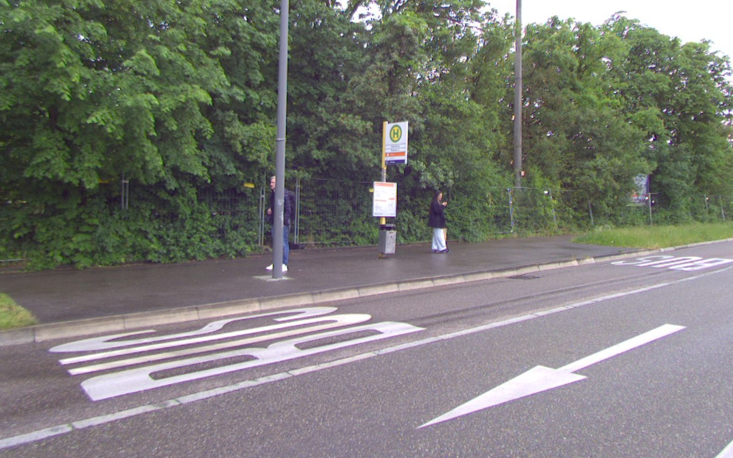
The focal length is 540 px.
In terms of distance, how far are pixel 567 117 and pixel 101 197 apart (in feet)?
71.6

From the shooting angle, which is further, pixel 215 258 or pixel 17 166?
pixel 215 258

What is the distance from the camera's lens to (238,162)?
535 inches

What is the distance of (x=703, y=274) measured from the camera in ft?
40.9

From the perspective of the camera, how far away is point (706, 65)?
35.0m

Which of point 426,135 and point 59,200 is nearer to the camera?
point 59,200

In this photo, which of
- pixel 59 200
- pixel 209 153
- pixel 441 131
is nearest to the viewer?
pixel 59 200

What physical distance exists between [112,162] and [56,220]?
5.13ft

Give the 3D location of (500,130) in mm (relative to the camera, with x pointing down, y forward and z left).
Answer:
(-3999, 22658, -5650)

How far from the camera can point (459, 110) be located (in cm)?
1773

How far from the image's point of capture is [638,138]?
33.0 m

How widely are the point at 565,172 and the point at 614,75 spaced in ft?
29.9

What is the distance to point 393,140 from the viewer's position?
13471 millimetres

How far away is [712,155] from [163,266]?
35.9 metres

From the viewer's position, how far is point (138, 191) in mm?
12268

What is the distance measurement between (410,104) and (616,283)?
7.22 metres

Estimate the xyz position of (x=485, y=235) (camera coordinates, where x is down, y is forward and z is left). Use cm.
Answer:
(24, 1989, -435)

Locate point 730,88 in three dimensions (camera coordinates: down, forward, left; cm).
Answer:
(-884, 3546, -2376)

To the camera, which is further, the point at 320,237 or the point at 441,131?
the point at 441,131

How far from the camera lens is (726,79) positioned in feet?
118

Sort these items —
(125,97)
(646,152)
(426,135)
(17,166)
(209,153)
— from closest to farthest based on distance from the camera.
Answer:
(125,97) → (17,166) → (209,153) → (426,135) → (646,152)

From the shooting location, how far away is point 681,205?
3379 cm

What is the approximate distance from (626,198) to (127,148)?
2584cm
